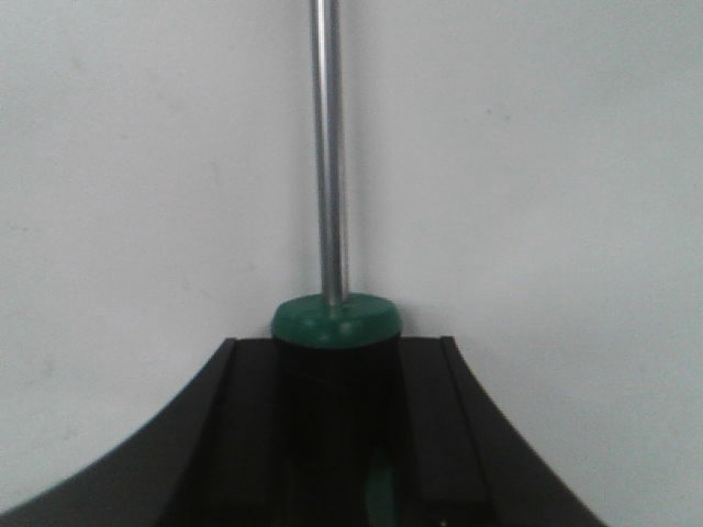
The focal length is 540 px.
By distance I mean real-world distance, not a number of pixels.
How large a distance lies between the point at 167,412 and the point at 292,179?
0.059 m

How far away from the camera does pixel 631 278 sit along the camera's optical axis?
129 millimetres

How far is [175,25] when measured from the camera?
0.384ft

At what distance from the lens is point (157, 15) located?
0.116 metres

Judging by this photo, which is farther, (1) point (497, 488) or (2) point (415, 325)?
(2) point (415, 325)

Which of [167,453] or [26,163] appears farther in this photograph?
[26,163]

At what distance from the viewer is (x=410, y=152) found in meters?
0.124

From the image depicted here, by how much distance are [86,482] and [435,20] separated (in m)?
0.108

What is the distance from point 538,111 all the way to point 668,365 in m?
0.068

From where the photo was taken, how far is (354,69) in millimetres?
120

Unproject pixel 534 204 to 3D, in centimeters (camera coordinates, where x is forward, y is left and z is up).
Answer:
(12.7, -4.6, 0.8)

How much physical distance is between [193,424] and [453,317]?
7.3 centimetres

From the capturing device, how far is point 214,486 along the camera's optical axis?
68 mm

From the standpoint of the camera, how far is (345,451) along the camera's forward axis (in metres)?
0.098

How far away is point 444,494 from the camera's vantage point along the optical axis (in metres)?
0.064

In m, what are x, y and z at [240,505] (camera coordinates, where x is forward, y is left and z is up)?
(0.065, 0.012, -0.032)

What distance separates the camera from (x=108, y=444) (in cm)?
13.1

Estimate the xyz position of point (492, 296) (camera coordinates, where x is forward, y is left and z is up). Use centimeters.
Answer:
(13.1, -3.7, -1.4)

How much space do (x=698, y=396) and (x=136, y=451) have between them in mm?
129

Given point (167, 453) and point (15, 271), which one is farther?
point (15, 271)

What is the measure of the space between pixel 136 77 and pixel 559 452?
13.4 cm
